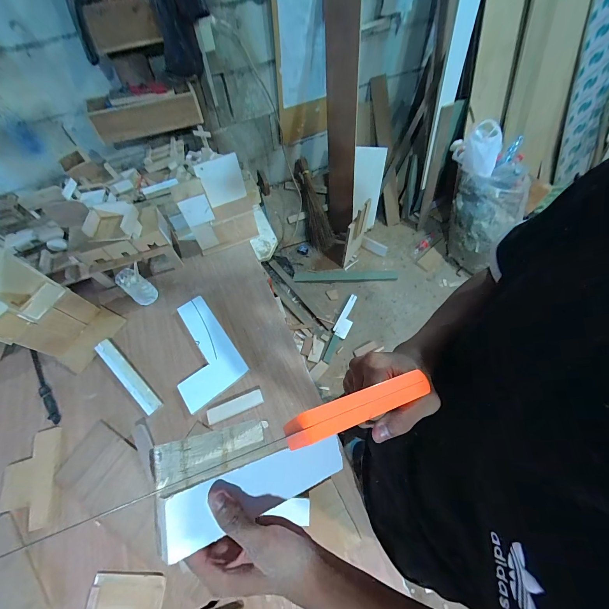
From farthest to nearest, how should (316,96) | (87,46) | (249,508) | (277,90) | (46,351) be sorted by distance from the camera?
(316,96)
(277,90)
(87,46)
(46,351)
(249,508)

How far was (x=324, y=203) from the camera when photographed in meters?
1.82

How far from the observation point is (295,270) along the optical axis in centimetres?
174.3

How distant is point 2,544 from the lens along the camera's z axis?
22.32 inches

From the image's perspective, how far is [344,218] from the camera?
1.85m

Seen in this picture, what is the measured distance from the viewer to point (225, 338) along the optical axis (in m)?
0.76

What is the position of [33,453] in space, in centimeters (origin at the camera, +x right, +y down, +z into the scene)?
(-62.9, 34.7, 64.6)

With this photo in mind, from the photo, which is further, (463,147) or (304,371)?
(463,147)

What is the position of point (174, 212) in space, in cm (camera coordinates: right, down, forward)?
(-41.6, -29.3, 89.0)

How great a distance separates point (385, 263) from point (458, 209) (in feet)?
1.62

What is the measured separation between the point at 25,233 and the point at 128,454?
27.34 inches

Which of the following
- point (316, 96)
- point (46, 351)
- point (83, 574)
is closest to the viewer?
point (83, 574)

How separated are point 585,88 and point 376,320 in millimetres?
1844

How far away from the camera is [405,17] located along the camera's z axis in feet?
4.48

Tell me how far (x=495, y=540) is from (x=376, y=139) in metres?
2.20

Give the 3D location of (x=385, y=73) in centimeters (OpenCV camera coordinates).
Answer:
(44.5, -127.6, 153.5)

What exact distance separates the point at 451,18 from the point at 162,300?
2.25m

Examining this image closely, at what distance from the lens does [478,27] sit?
4.437 feet

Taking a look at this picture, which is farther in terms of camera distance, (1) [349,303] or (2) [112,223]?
(1) [349,303]

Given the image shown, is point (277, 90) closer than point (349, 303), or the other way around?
point (277, 90)

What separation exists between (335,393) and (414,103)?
1883 mm

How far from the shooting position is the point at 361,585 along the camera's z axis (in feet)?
0.84

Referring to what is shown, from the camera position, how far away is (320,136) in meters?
1.58
